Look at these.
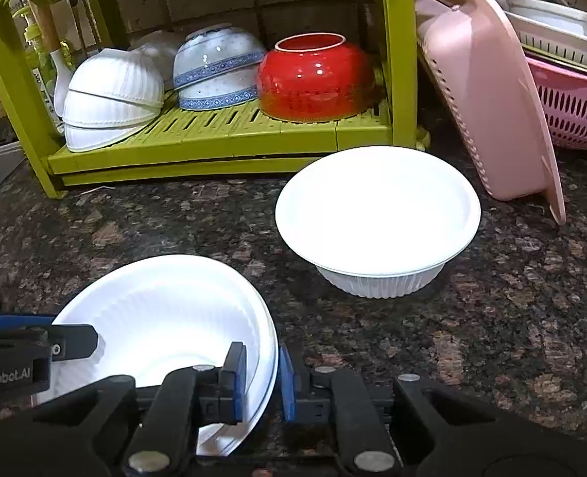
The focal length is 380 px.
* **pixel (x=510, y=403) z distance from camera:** 180 mm
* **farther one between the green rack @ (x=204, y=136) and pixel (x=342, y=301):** the green rack @ (x=204, y=136)
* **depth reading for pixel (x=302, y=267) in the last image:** 283 mm
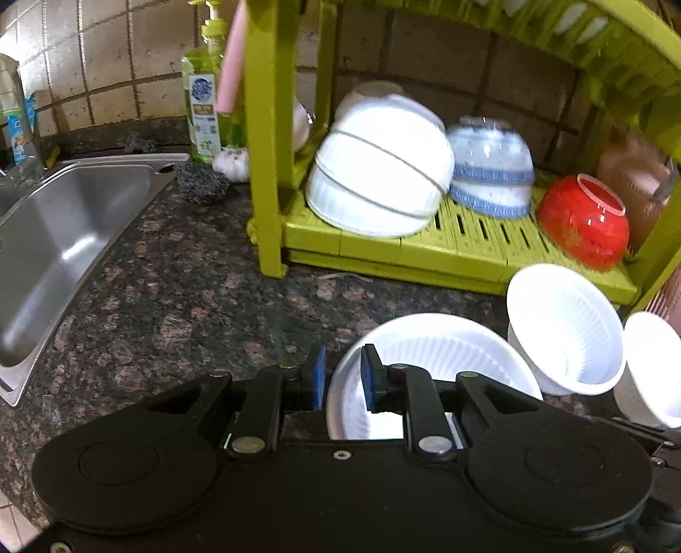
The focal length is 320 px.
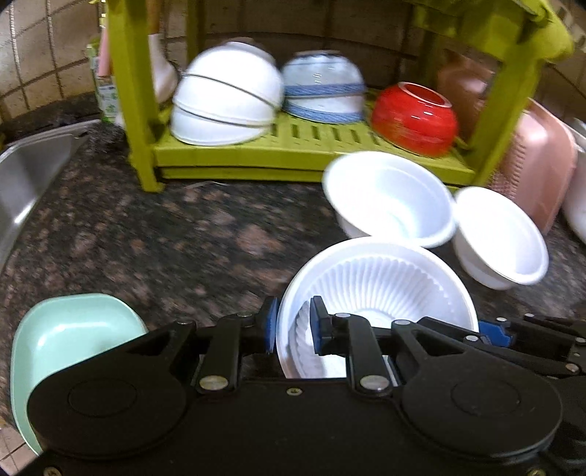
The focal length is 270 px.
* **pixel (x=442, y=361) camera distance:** 62 mm
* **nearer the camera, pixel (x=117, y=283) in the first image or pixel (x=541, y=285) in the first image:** pixel (x=117, y=283) in the first image
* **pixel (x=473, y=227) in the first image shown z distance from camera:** 201 mm
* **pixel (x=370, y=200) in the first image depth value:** 281 mm
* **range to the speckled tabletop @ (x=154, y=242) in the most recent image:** 247 mm
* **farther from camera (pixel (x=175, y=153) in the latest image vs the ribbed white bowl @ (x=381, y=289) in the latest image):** pixel (x=175, y=153) in the latest image
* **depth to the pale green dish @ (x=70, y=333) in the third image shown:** 158 mm
